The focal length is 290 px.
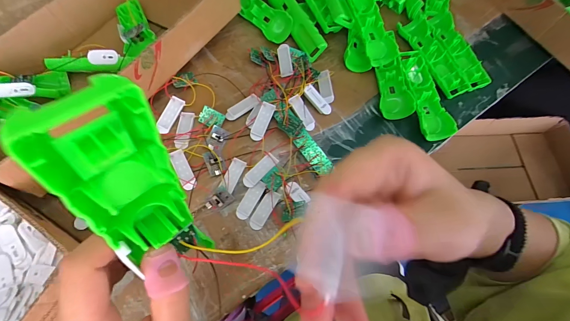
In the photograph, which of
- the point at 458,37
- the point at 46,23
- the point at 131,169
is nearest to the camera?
the point at 131,169

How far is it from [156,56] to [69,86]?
0.169 m

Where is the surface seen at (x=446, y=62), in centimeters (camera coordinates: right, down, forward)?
(27.5, -16.6, 48.9)

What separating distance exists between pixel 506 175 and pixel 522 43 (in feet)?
1.689

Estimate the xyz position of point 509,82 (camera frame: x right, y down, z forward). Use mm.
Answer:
(391, -137, 500)

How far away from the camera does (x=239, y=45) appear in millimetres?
500

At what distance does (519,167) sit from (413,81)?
60.8cm

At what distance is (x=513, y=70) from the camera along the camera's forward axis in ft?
1.654

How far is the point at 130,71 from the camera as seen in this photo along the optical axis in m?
0.363

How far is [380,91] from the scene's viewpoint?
1.551 ft

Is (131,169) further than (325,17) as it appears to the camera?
No

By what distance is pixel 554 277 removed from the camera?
234 mm

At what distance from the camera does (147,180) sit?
133 millimetres

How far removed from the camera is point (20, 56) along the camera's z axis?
432 mm

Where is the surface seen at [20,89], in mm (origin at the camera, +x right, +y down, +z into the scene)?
(-357, -96, 387)

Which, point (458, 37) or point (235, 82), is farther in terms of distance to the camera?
point (458, 37)

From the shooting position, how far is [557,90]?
2.530 feet

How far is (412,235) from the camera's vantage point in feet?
0.348

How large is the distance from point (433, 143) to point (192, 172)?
373mm

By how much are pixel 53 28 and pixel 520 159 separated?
1.125 m

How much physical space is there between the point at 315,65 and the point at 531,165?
27.68 inches

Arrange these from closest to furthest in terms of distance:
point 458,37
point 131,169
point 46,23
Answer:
point 131,169 → point 46,23 → point 458,37

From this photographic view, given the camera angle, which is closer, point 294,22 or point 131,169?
point 131,169
